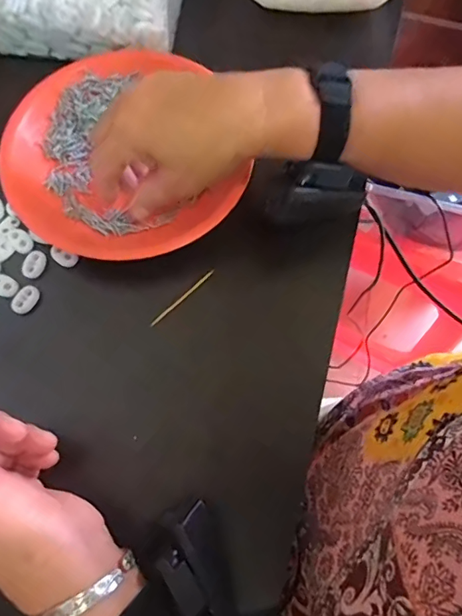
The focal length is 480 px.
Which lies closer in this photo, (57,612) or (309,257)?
(57,612)

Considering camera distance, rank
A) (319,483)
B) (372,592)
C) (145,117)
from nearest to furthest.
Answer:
1. (372,592)
2. (145,117)
3. (319,483)

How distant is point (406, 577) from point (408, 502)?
1.40 inches

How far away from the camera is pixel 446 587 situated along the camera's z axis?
0.684ft

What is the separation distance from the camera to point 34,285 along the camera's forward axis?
14.40 inches

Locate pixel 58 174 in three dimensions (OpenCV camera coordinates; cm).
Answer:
(-14.2, -11.0, 39.6)

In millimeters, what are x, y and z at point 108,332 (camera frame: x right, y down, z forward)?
(-97, 20, 380)

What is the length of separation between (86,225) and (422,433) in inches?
11.10

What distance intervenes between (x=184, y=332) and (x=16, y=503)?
195mm

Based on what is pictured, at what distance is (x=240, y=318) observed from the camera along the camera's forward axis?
1.341ft

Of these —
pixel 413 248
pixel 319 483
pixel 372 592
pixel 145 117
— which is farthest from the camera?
pixel 413 248

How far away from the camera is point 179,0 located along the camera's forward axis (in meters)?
0.440

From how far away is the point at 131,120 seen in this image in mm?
297

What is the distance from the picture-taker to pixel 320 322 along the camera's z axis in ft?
1.333

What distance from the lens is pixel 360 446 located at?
33.4 cm

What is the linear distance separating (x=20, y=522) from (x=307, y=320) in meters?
0.260

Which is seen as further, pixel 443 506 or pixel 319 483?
pixel 319 483

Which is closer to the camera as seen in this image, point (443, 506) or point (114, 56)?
point (443, 506)

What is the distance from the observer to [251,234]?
39.7cm

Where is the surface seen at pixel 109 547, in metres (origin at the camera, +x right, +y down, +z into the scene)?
(-0.065, 0.129, 0.259)

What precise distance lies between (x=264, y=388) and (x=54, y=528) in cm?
20.9

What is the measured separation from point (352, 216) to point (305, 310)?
0.086 metres

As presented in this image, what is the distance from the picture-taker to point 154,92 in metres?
0.292
